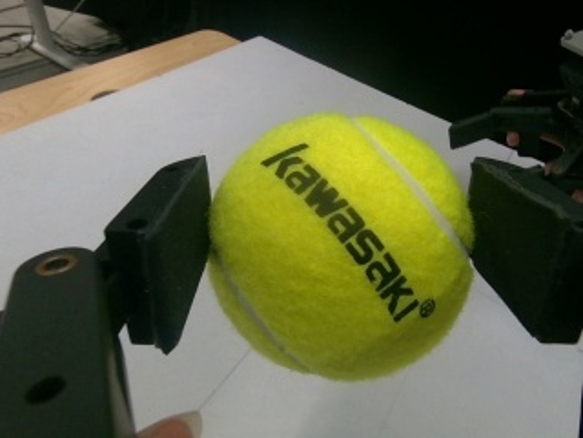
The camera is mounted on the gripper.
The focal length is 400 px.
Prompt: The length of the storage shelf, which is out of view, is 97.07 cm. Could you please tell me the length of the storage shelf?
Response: The storage shelf is 97.07 cm long.

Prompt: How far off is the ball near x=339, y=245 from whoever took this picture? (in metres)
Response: 0.086 metres

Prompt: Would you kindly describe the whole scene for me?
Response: A black gripper has its two jaws on either side of a bright yellow-green tennis ball with dark lettering. Below it is a white sheet lying on a light wooden surface, and the background is mostly dark. A fingertip shows at the bottom edge, and more black mechanical parts are at the right.

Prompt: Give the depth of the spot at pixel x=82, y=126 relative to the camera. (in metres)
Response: 0.381 metres

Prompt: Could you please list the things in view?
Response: In view are a tennis ball, black gripper jaws, a white sheet, a wooden surface, a fingertip, some cables and a pale metal-looking leg.

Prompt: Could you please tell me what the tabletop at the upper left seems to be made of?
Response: Light-coloured wood

